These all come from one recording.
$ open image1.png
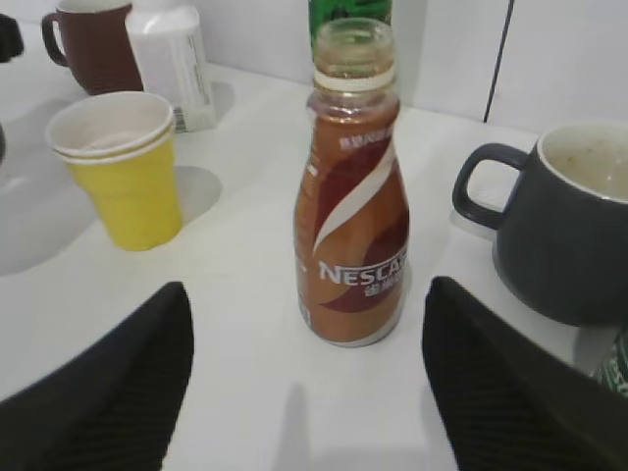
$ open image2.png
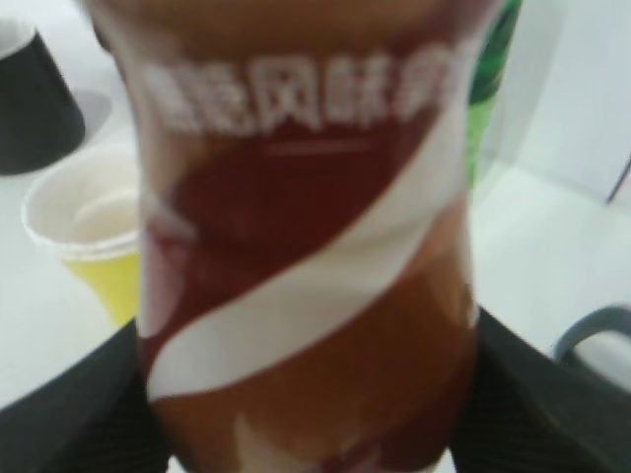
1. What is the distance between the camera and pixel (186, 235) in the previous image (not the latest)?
About 12.0 inches from the camera.
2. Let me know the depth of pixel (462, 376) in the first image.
Estimated at 3.8 inches.
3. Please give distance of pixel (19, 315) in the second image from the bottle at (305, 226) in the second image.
Around 12.3 inches.
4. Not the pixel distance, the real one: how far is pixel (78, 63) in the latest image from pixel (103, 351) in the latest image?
Around 22.7 inches, point to point.
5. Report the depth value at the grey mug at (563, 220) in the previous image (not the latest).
About 8.2 inches.
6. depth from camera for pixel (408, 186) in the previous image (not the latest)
Looks like 13.0 inches.
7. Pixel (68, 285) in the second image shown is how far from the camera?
Close to 12.9 inches.
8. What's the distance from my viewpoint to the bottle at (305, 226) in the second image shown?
2.7 inches.
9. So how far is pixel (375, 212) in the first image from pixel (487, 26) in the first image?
Somewhere around 9.9 inches.
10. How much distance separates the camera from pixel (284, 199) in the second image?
About 2.7 inches from the camera.
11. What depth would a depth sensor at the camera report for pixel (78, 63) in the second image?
Pixel (78, 63) in the second image sits about 22.4 inches away.
